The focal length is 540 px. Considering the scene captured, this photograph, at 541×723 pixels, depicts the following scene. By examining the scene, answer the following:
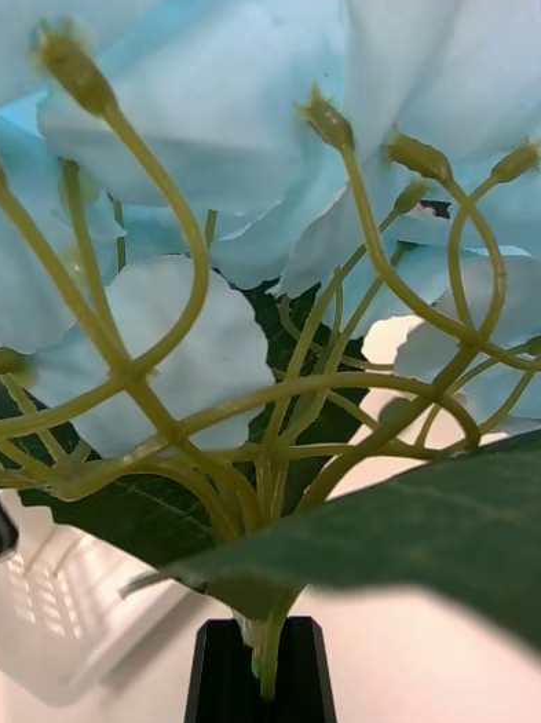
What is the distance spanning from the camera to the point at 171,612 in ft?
1.750

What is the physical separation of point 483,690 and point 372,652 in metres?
0.083

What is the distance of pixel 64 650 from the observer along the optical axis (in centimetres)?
52.6

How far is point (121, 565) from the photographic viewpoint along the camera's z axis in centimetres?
61.1

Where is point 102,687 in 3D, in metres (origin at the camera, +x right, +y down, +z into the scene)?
(-0.163, 0.316, 0.511)

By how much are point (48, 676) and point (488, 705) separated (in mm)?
367

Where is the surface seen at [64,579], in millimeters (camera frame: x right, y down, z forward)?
(-251, 265, 643)

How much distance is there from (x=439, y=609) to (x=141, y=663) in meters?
0.290

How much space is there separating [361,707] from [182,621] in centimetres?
20.0

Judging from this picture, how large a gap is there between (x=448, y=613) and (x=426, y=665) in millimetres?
40

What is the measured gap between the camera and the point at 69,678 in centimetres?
48.3

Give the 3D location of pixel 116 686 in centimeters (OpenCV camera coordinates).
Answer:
(-14.7, 31.0, 50.4)

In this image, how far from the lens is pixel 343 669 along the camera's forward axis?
41.2 cm

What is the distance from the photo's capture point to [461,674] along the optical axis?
37.1 cm

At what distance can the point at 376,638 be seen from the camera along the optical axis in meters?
0.417

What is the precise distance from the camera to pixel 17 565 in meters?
0.612

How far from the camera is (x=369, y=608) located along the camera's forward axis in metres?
0.437
